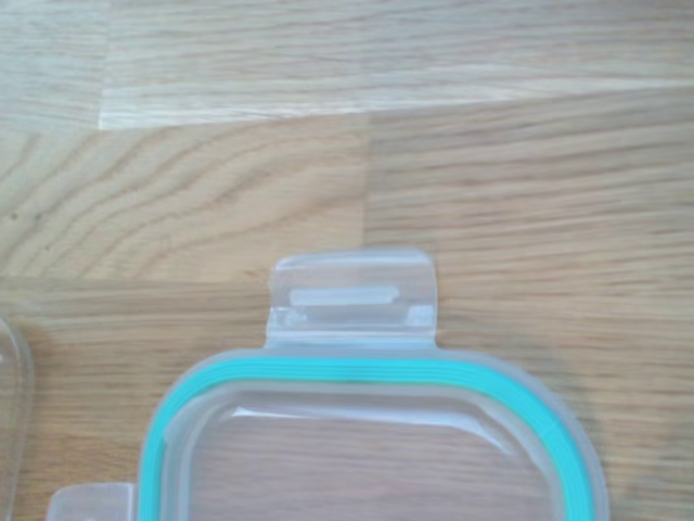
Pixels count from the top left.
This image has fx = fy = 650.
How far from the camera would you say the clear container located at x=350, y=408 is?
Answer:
That's 0.177 metres.
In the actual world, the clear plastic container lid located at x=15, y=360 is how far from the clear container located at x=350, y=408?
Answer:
Approximately 0.120 metres.
